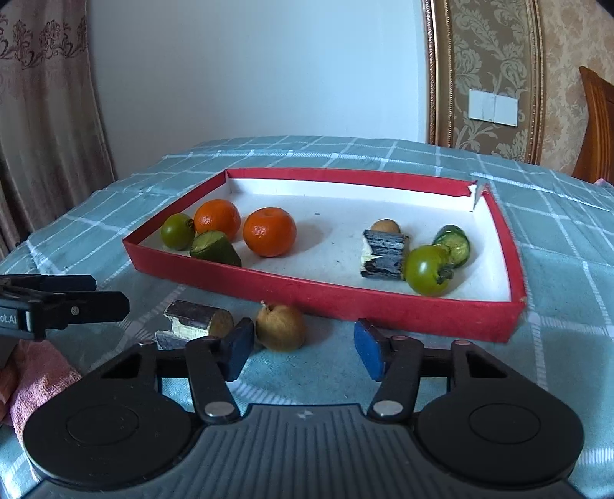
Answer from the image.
the depth at the small brown fruit at [280, 324] (inches)? No need to be exact. Number only.
=> 6
teleop here, will the round orange at [269, 231] fit between the pads at 4 inches open?
=> yep
